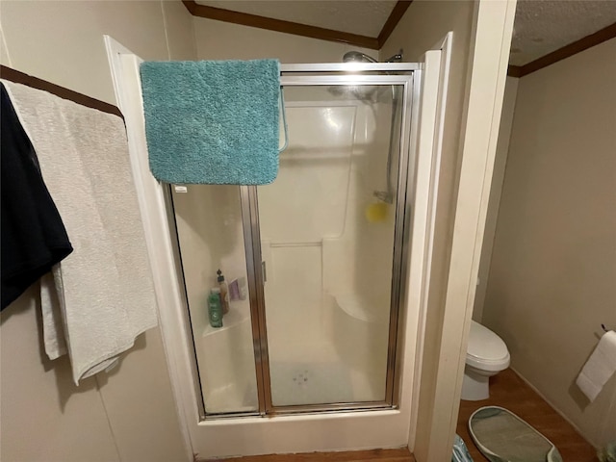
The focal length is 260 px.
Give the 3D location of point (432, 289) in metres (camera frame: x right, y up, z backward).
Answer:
(0.54, -0.25, -1.14)

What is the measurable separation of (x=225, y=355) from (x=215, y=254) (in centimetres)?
62

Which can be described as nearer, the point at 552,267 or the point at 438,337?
the point at 438,337

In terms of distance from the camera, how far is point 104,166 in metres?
0.71

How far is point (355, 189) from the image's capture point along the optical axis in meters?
1.91

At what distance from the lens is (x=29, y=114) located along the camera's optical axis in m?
0.52

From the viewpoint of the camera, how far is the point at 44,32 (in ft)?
2.03

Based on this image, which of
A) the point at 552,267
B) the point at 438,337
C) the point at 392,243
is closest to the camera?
the point at 438,337

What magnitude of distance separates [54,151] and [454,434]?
176 cm

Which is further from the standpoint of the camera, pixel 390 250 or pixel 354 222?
pixel 354 222

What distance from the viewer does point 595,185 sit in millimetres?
1359

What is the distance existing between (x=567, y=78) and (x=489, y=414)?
6.58ft

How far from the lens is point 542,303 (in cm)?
167

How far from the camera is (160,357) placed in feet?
3.61

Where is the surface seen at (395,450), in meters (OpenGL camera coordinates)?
(0.47, -1.19, -1.42)

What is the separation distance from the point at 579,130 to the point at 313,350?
209 centimetres

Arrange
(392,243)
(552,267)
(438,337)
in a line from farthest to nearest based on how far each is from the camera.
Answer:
(552,267) > (392,243) > (438,337)

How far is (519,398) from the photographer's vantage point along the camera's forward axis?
1.71 meters

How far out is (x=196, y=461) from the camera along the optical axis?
1.39 m

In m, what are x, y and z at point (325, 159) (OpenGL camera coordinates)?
(0.13, 0.52, -1.89)

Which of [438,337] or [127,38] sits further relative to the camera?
[438,337]

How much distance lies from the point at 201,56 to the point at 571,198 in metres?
2.36

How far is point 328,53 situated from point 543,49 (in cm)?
126
